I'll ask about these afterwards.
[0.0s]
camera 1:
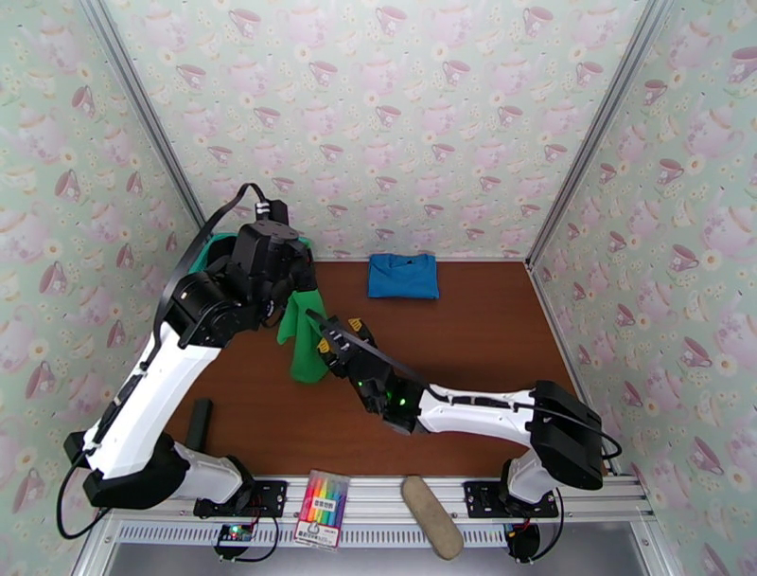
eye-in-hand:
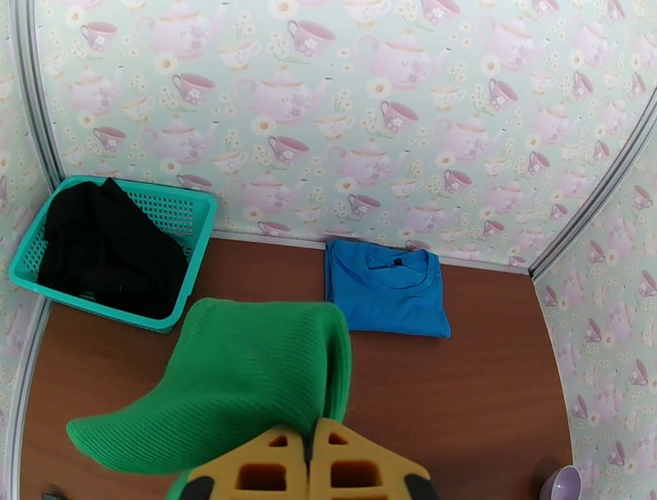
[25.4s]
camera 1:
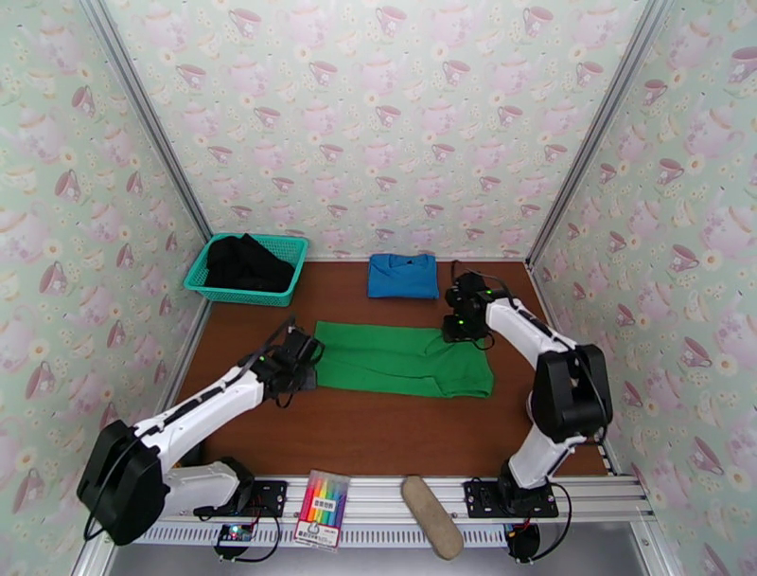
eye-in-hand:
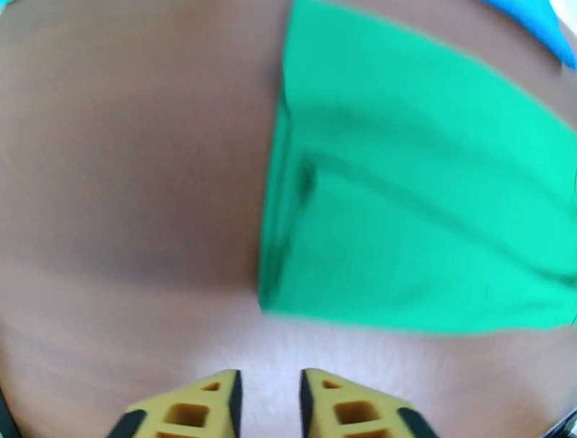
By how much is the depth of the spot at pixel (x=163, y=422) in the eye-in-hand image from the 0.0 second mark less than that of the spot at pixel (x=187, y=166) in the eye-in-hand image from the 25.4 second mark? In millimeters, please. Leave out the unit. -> 76
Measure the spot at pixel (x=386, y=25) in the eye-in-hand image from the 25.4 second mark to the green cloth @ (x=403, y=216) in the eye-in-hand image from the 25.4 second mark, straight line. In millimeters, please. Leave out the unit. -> 144
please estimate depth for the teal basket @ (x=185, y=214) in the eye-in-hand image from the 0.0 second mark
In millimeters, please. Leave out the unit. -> 598
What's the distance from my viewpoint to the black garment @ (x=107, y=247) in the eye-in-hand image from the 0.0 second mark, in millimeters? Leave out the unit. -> 553
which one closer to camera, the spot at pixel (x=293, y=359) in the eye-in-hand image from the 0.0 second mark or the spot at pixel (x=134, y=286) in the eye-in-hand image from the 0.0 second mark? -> spot at pixel (x=293, y=359) in the eye-in-hand image from the 0.0 second mark
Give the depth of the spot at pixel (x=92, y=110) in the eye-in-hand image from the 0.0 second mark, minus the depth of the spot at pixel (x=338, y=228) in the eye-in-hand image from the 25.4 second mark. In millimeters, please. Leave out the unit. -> 281
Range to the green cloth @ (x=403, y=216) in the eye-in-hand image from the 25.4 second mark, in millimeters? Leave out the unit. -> 171
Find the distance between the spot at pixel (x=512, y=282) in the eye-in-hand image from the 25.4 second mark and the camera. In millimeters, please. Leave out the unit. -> 177
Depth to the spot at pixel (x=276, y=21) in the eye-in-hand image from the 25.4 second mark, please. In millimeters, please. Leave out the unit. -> 171
